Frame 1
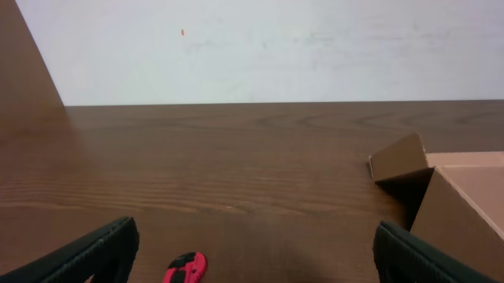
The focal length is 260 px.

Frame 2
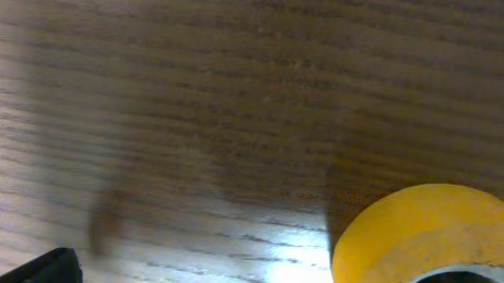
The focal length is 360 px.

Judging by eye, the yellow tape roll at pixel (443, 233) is 0.071 m from the camera.
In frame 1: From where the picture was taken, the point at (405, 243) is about 0.076 m away.
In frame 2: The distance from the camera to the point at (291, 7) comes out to 0.079 m.
